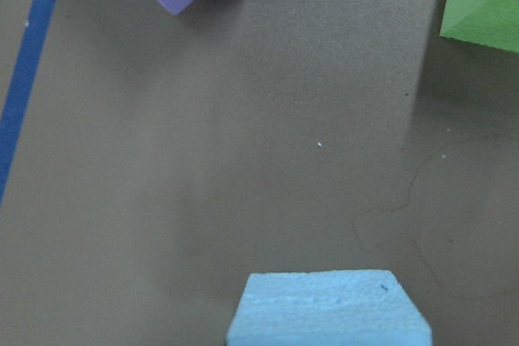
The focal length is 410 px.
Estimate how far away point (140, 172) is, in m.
0.177
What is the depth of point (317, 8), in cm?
17.8
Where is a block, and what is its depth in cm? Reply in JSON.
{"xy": [357, 307], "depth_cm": 13.1}
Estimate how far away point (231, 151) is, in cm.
17.6
